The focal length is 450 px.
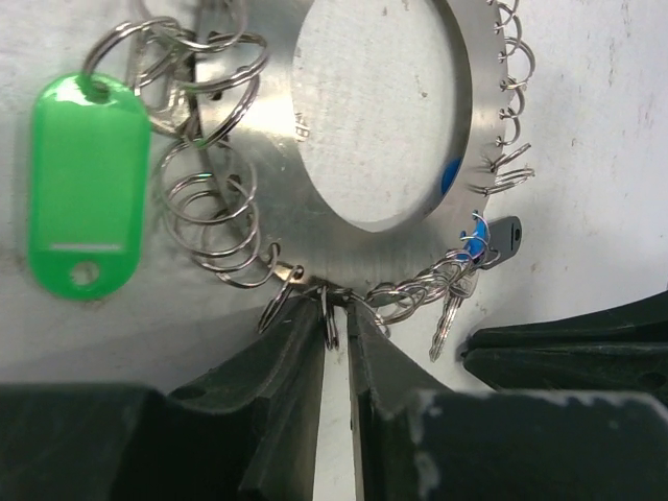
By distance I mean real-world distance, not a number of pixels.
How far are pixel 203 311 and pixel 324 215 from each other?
0.048 m

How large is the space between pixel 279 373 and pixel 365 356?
1.9cm

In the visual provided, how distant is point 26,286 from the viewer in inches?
3.83

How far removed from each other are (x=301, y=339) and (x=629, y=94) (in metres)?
0.345

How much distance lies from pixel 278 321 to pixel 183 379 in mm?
33

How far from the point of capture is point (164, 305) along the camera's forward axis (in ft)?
0.389

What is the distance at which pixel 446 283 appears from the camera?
7.94 inches

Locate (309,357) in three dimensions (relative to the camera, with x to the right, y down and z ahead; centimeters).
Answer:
(-0.6, 2.9, 12.1)

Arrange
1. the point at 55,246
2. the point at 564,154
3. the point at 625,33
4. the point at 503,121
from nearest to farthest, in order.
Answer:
1. the point at 55,246
2. the point at 503,121
3. the point at 564,154
4. the point at 625,33

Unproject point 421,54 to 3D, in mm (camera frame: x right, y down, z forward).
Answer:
(32, -72, 166)

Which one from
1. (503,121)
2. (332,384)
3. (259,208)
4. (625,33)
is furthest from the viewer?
(625,33)

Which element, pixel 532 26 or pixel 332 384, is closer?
pixel 332 384

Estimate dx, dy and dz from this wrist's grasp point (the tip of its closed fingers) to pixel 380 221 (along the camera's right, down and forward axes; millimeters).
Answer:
(18, -29, 19)

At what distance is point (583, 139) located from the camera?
0.936 feet

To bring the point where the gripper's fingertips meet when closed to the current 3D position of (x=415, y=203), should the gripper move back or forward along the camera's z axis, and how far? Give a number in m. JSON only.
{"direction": "forward", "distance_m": 0.031}

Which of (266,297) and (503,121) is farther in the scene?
(503,121)

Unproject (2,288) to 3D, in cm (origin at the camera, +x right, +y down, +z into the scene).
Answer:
(-6.9, 0.8, 9.4)

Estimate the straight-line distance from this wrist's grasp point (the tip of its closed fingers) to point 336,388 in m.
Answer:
0.040

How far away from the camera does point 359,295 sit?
167 mm

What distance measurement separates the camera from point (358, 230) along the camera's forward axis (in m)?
0.159

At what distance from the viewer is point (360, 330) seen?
11.0 centimetres

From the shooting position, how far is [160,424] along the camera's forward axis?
39 millimetres

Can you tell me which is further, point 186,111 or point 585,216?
point 585,216

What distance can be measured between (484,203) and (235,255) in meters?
0.126

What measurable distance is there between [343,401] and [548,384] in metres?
0.096

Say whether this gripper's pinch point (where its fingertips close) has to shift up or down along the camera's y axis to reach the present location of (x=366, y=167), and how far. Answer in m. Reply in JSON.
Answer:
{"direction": "up", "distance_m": 0.048}

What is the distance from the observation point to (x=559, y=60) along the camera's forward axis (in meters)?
0.241
